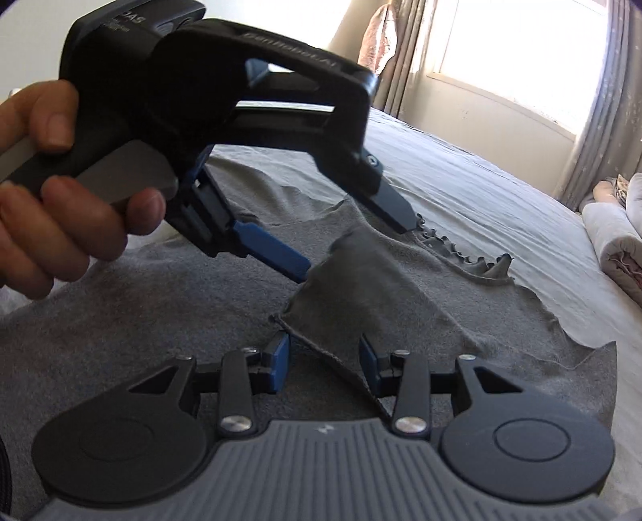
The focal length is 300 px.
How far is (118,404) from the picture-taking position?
0.178 ft

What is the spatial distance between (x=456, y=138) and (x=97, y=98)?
2620 millimetres

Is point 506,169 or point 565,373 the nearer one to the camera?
point 565,373

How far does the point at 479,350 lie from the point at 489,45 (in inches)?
110.15

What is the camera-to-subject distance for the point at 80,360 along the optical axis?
12.0cm

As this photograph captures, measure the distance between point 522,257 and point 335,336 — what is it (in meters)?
0.376

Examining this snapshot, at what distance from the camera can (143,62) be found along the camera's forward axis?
3.17 inches

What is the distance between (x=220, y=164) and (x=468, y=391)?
386mm

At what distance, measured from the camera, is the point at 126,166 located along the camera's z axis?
0.324ft

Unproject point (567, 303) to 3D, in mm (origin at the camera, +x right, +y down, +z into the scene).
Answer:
(333, 52, 305)

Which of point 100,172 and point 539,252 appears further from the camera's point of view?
point 539,252

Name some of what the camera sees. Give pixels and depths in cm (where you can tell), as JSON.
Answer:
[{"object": "curtained window", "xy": [522, 60]}, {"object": "frilled collar", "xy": [461, 261], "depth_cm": 30.8}]

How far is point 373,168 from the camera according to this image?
0.116 meters

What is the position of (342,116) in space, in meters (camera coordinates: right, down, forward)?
(0.007, -0.053, 0.096)

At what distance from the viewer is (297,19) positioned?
1.579 meters

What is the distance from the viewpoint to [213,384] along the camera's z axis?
87 mm

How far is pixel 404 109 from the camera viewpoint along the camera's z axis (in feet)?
7.471
